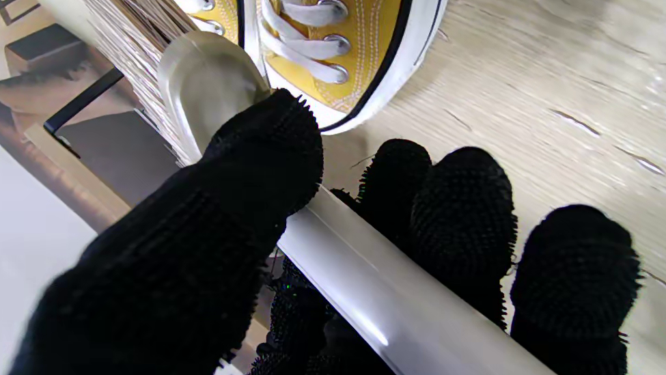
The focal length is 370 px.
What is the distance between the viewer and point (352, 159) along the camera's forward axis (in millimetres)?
326

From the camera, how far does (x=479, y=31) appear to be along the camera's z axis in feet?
0.517

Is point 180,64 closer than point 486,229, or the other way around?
point 486,229

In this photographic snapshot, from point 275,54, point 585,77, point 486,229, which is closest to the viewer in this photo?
point 486,229

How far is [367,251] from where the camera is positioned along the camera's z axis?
0.322 ft

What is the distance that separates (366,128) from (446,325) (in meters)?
0.203

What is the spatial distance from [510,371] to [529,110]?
5.05 inches

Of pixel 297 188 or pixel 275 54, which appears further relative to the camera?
pixel 275 54

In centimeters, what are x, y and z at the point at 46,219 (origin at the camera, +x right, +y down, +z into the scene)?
(-38.1, 4.3, 50.2)

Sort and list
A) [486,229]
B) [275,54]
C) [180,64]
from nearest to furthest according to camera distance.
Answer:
[486,229] < [180,64] < [275,54]

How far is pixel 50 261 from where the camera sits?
475mm

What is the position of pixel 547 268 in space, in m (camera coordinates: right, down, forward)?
(0.048, 0.018, 0.082)

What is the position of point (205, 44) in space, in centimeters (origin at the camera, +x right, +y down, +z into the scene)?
(-3.8, -4.3, 11.7)

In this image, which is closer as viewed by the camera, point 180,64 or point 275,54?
point 180,64

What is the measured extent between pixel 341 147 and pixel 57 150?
8.62 inches

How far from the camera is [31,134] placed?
298mm

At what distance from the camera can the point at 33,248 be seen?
0.483 metres

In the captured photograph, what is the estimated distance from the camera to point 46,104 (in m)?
0.592

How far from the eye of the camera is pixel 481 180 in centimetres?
8.6

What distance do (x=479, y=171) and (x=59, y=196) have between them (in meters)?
0.596

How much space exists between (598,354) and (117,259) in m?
0.100

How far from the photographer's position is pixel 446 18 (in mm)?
164
